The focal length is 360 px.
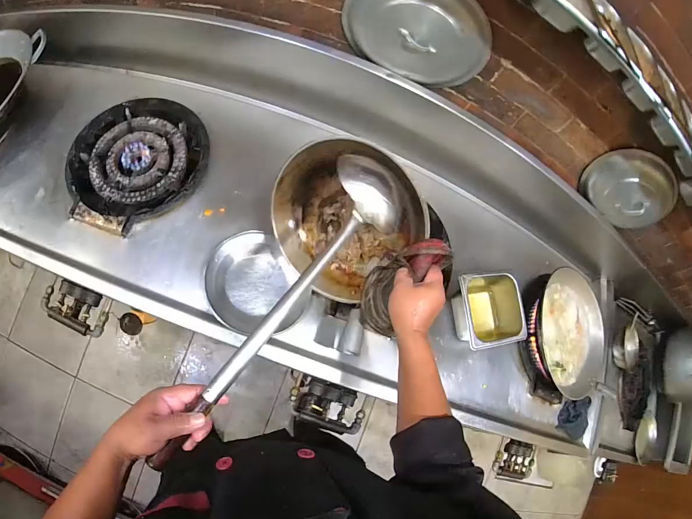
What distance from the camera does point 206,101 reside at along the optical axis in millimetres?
774

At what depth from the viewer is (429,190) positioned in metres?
0.851

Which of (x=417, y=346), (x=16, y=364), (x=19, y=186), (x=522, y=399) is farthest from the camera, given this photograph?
(x=16, y=364)

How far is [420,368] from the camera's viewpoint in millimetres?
467

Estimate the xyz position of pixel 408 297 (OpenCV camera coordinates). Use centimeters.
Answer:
(8.9, 5.2, 50.1)

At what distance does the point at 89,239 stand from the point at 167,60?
20.29 inches

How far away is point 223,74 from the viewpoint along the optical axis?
0.781 metres

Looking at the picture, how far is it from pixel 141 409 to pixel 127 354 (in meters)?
1.093

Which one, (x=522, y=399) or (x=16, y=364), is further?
(x=16, y=364)

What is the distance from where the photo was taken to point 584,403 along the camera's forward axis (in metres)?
0.830

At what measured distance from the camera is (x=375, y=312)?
1.824 feet

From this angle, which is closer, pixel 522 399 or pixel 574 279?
pixel 522 399

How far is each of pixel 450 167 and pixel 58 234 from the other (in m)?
0.933

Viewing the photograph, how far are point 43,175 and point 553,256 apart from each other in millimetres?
1403

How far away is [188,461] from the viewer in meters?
0.528

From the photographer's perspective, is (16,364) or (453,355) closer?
(453,355)

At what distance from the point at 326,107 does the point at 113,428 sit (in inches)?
30.83

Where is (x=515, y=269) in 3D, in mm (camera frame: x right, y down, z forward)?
(474, 13, 916)

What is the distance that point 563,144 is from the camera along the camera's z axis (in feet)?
2.511

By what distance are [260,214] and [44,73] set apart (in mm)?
840

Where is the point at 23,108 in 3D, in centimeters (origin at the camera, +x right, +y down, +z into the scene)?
(-81.6, -45.7, 61.1)

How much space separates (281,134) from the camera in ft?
2.654

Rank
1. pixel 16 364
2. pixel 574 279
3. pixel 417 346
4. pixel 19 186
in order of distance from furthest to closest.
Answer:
pixel 16 364, pixel 574 279, pixel 19 186, pixel 417 346
